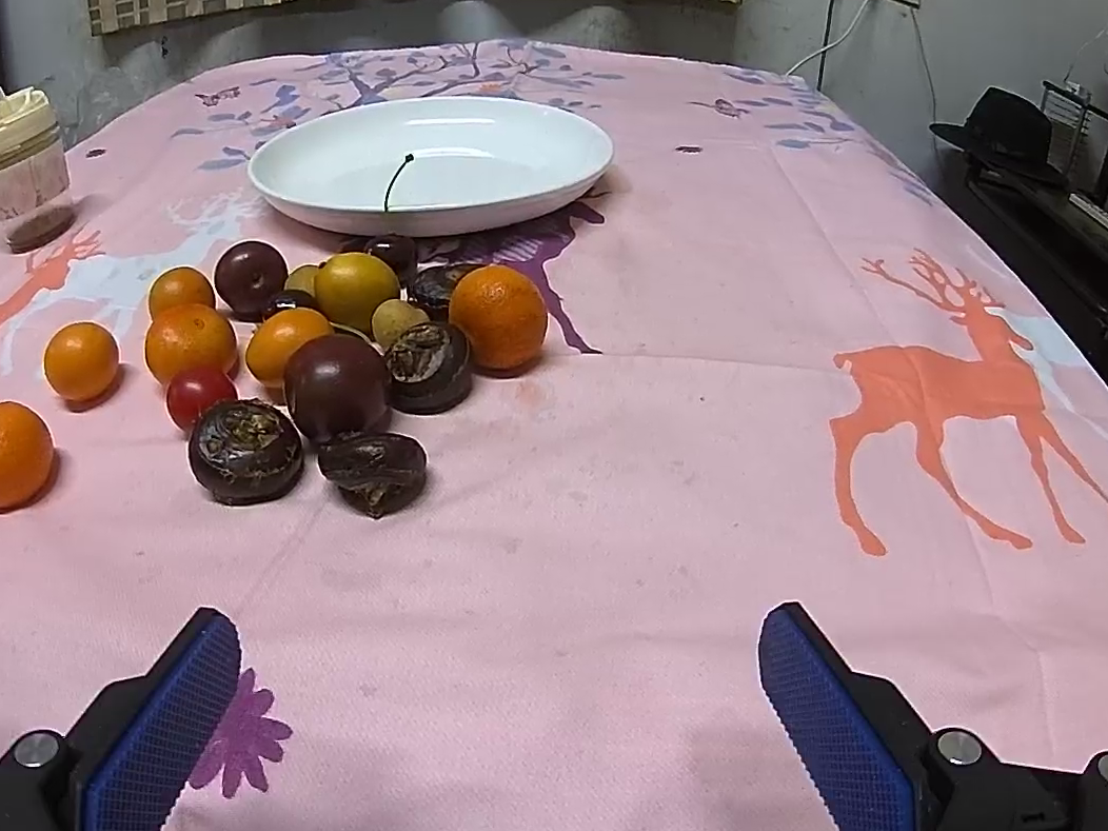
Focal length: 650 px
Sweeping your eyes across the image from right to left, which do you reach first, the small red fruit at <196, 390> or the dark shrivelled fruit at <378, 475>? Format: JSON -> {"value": "the dark shrivelled fruit"}
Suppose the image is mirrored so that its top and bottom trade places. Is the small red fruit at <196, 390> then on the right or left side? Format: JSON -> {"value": "left"}
